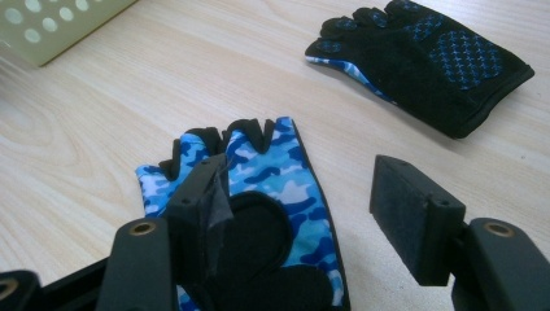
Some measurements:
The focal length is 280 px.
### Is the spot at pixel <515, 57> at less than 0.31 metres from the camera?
yes

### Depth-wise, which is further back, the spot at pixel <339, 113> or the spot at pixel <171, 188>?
the spot at pixel <339, 113>

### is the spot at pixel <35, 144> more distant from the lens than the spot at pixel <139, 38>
no

